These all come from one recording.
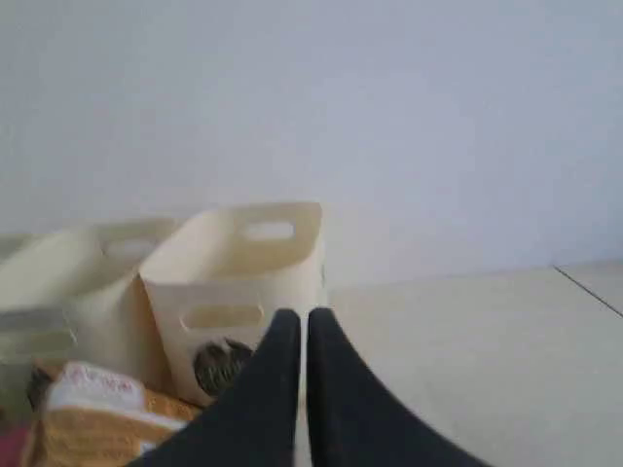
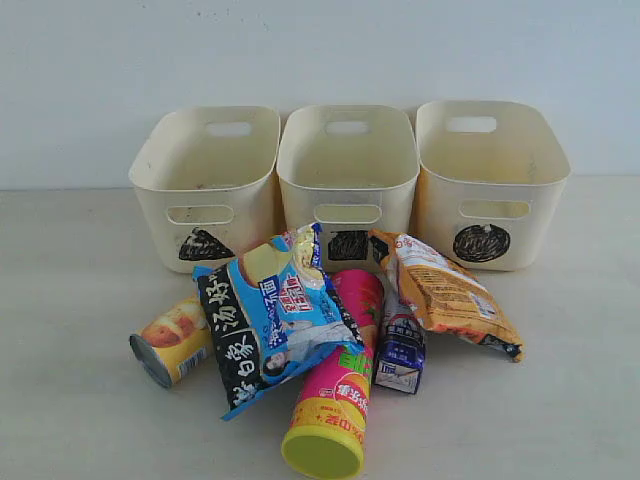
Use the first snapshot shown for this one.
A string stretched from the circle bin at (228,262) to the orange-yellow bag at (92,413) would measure 13.0 in.
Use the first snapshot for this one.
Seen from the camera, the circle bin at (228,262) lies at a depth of 26.8 in.
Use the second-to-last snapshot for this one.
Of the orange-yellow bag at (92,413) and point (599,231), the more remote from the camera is point (599,231).
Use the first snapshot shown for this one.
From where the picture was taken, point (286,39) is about 23.7 in away.
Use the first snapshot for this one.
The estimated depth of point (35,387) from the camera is 18.3 in.
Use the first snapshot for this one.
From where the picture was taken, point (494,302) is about 25.2 in away.
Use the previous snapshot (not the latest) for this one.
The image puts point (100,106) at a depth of 24.5 in.
